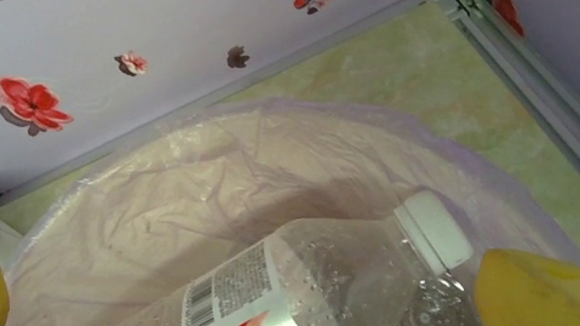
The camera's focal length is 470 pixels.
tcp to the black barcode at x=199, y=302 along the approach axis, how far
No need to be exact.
About 0.08 meters
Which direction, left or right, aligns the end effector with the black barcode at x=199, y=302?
Left
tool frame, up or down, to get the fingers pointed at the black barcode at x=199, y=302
Down
